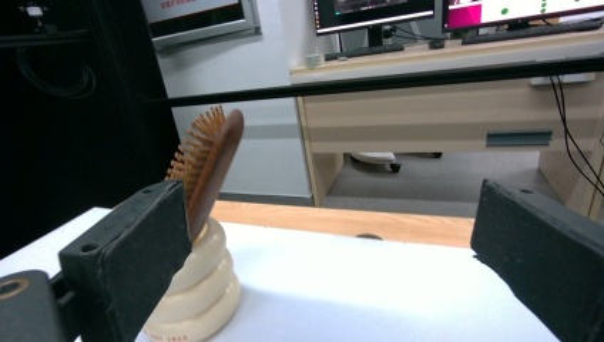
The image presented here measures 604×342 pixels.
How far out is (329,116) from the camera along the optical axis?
146.8 centimetres

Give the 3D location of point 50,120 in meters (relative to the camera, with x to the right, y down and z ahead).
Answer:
(-1.012, -0.208, 1.241)

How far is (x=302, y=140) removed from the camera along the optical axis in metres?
1.545

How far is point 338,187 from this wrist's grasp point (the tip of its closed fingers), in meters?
1.769

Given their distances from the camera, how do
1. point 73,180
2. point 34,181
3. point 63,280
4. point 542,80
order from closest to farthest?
point 63,280
point 542,80
point 34,181
point 73,180

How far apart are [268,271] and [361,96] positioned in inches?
44.63

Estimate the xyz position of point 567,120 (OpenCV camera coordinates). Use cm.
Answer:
(97.2, -18.7, 111.6)

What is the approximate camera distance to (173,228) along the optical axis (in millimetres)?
87

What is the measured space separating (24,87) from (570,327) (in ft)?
5.252

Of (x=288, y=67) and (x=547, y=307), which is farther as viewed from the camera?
(x=288, y=67)

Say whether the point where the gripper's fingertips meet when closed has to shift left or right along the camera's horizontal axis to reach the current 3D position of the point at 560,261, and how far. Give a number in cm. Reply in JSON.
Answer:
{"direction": "right", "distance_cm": 4.7}

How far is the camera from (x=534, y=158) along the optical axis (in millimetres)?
1823

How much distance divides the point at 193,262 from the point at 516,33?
1.490 meters

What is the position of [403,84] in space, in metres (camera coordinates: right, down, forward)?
(0.330, -0.278, 0.984)

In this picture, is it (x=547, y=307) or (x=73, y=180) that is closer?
(x=547, y=307)

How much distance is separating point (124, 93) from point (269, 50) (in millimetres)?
674

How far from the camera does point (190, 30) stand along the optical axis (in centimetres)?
145.0

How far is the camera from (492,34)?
1.284 metres

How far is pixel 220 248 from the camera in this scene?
11.63 inches

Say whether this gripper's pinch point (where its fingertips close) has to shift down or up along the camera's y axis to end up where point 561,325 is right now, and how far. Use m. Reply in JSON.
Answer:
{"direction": "down", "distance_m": 0.025}

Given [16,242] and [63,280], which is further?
[16,242]

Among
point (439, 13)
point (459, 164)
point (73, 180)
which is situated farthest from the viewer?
point (459, 164)

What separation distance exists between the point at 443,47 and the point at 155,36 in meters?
1.347

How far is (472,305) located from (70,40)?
1.605m

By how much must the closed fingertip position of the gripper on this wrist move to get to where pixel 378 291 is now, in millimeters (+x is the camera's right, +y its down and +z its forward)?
(73, 119, 214)

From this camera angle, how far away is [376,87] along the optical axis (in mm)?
1018

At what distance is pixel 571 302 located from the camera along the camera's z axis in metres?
0.064
